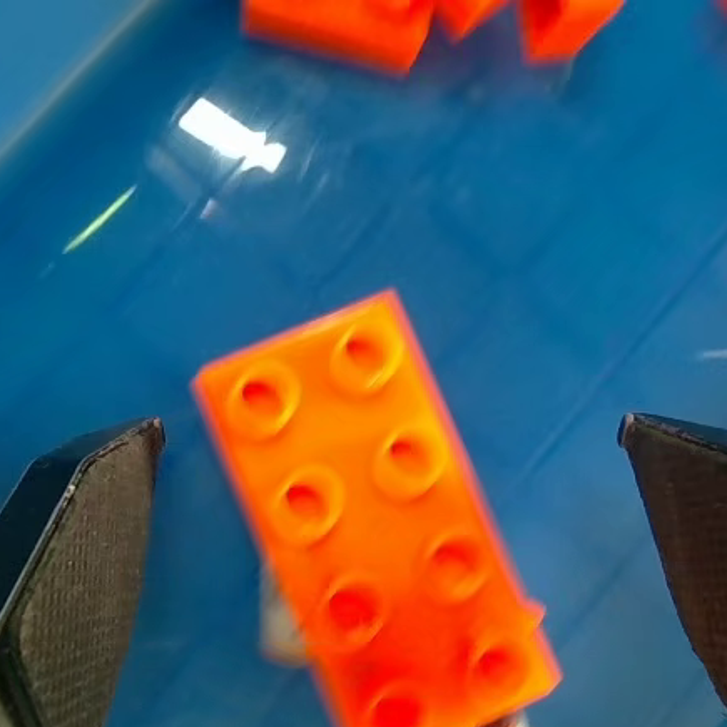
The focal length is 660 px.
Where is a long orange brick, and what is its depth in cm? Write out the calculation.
Pixel: (376, 554)
Edge pixels: (279, 592), (481, 499)
Apparent size = √((481 - 279)² + (592 - 499)²) = 222 px
Actual size ≈ 3.0 cm
Distance from the camera = focal length · actual size / apparent size = 660 · 3.0 / 222 = 8.9 cm
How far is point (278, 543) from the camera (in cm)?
8.6
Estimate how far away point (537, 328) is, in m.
0.118
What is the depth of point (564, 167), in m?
0.121
